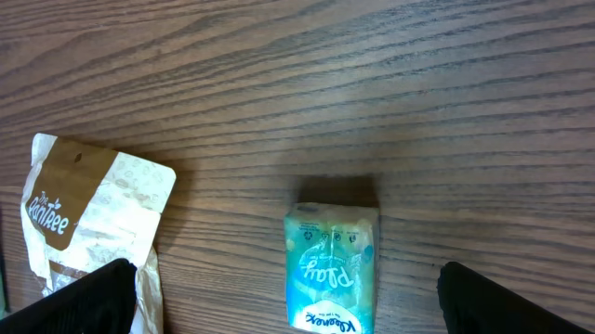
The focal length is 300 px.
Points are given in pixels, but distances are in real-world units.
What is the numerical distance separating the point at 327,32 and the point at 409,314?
0.584 feet

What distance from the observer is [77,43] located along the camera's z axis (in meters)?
0.218

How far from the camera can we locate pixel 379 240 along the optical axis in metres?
0.182

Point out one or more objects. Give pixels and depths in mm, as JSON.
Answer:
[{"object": "tissue pack", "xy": [334, 270], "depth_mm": 149}]

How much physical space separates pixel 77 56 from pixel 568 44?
30.2 centimetres

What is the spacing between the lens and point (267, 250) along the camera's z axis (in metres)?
0.207

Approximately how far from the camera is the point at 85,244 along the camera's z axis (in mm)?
178

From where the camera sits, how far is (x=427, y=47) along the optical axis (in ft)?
0.520

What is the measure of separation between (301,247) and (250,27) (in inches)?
5.22

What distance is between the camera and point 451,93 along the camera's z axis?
0.159m

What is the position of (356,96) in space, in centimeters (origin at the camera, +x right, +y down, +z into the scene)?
(3.5, -4.0, 17.3)

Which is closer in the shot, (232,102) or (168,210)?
(232,102)

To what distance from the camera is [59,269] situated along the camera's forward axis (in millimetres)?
178

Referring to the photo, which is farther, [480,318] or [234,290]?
[234,290]

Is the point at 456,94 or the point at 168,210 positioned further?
the point at 168,210

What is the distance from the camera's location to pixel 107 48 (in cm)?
21.2

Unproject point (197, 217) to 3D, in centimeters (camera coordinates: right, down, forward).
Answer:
(-7.0, 3.8, 21.7)

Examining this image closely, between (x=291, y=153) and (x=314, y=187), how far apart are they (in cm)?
2.6
